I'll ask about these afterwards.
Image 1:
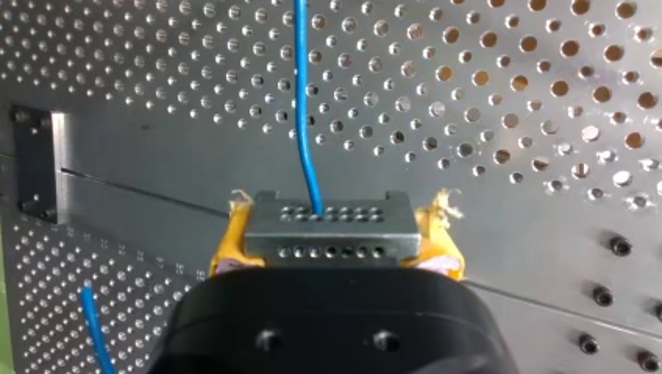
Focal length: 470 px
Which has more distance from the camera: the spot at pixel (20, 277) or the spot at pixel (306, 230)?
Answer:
the spot at pixel (20, 277)
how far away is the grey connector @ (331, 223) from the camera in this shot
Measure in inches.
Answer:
4.7 in
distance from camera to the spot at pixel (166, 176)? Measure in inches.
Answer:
14.1 in
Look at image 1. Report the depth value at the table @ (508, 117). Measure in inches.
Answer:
10.1 in
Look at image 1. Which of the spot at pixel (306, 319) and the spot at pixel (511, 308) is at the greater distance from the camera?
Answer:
the spot at pixel (511, 308)
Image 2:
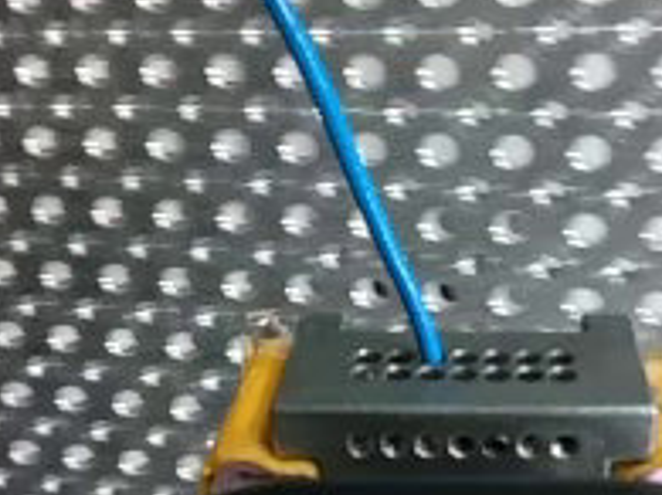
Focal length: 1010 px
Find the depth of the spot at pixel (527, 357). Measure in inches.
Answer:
4.8 in
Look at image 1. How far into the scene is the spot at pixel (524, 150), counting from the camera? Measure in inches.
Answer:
10.1 in
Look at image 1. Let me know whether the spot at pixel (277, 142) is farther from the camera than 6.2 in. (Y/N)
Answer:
Y
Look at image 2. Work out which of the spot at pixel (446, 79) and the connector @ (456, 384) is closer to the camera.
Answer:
the connector @ (456, 384)
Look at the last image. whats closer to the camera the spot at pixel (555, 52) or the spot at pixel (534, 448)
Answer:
the spot at pixel (534, 448)
